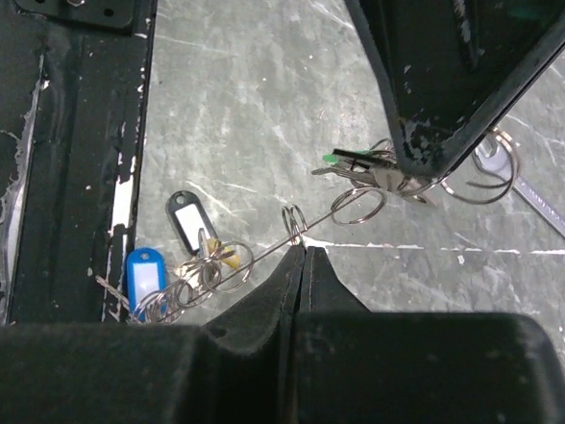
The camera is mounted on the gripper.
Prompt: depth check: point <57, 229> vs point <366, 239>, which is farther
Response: point <366, 239>

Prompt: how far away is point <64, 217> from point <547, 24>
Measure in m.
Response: 0.279

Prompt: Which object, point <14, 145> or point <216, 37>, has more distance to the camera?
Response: point <216, 37>

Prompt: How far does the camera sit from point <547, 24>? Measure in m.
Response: 0.071

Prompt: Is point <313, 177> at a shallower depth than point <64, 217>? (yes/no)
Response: no

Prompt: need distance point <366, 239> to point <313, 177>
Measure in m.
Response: 0.064

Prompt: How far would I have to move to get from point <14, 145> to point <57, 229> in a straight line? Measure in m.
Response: 0.057

